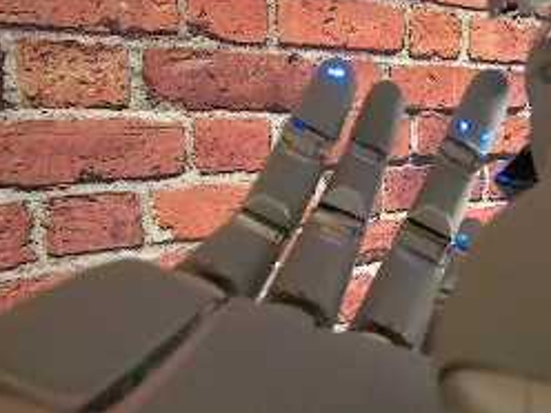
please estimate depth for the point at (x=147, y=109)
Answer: 56.4 centimeters.
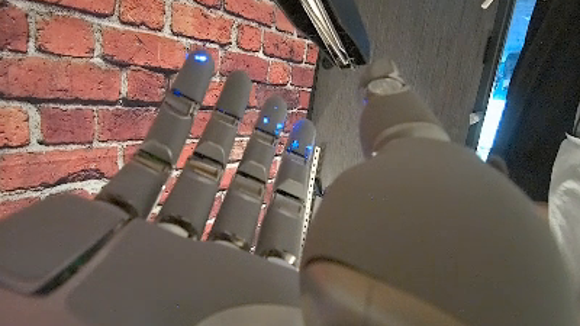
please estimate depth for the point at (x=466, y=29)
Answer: 159.6 centimeters.
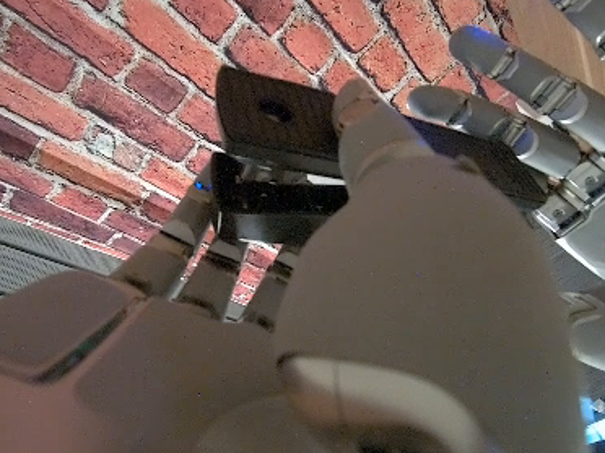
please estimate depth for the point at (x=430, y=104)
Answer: 18.9 centimeters.
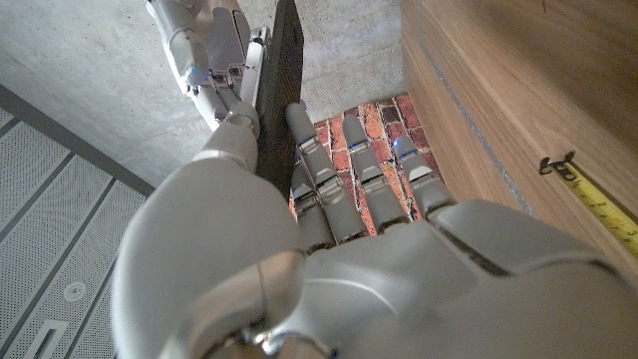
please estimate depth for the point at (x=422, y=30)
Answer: 55.0 centimeters.
